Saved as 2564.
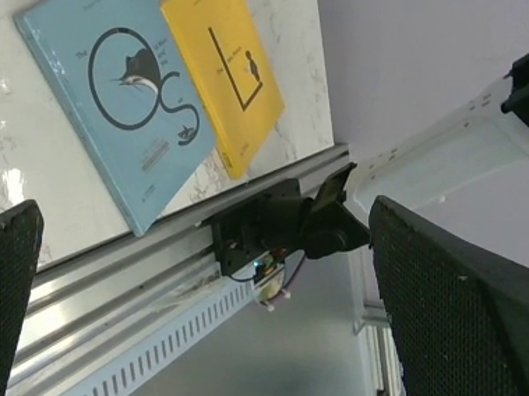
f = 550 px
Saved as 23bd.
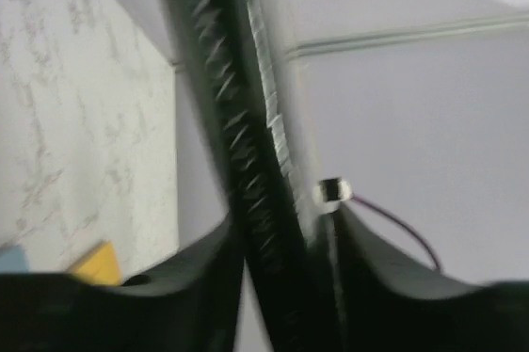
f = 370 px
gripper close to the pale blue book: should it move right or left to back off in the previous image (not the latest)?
right
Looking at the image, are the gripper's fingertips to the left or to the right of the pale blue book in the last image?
right
